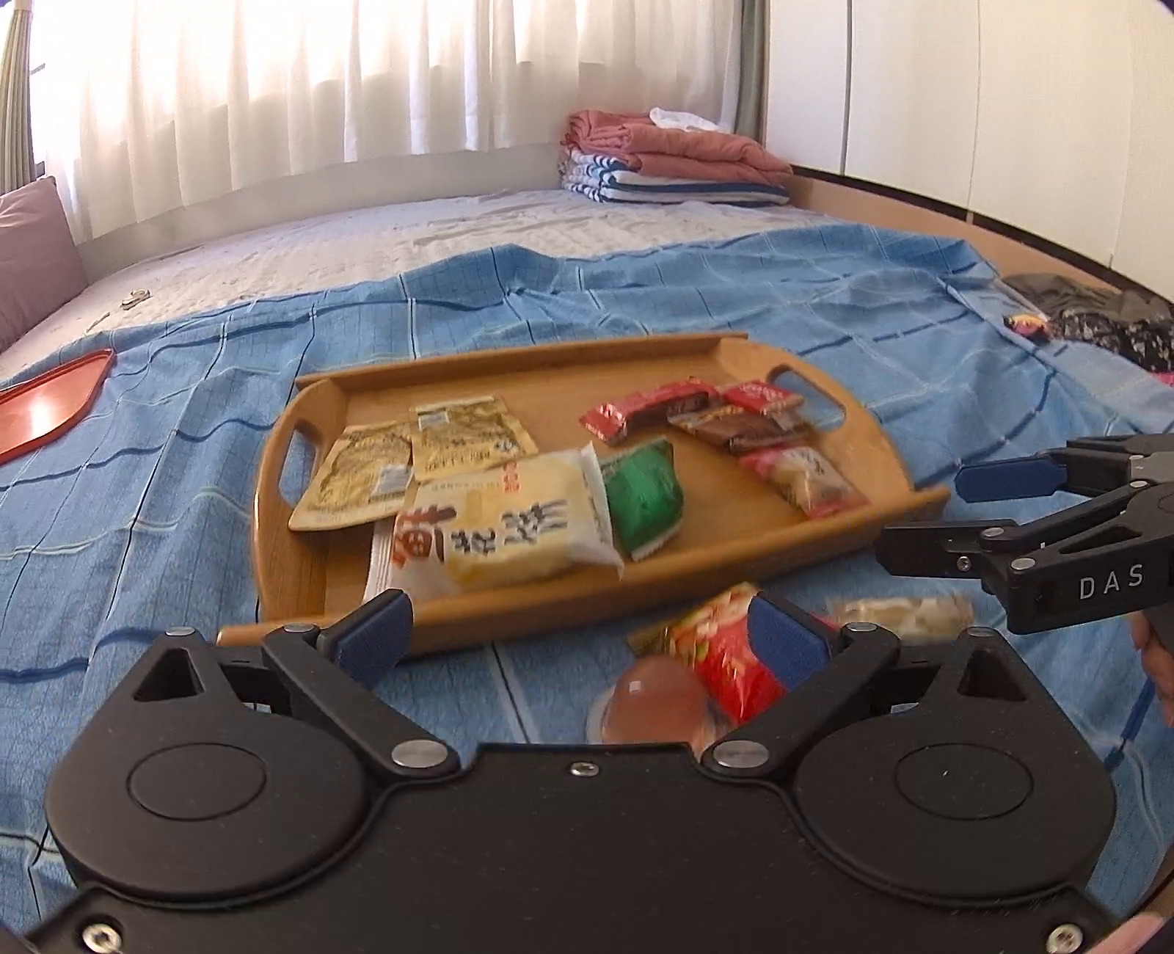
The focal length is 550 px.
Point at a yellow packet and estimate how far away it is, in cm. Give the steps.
Position in the image: (507, 529)
Opposite edges: (392, 540), (608, 508)
Size in the image = √((608 − 392)² + (540 − 508)²) = 218 px
True size ≈ 9.5 cm
Depth = focal length × true size / size in the image = 550 × 9.5 / 218 = 24.0 cm
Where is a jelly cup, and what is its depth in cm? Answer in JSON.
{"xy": [654, 698], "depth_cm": 16.5}
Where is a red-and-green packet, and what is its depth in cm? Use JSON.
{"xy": [727, 654], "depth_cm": 17.1}
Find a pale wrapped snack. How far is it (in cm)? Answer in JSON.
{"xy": [903, 617], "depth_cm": 20.8}
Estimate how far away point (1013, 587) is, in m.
0.105
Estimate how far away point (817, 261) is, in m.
0.772
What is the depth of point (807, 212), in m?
1.284
